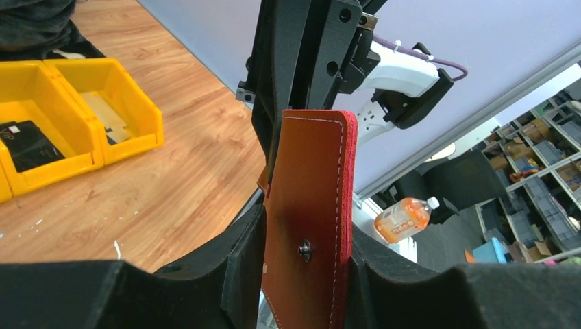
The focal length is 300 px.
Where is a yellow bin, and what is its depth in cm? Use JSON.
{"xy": [95, 77], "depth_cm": 54.3}
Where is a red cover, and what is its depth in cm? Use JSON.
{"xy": [307, 202], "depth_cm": 10.9}
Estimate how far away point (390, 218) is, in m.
0.915
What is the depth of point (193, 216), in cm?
56.1
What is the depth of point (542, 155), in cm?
447.7
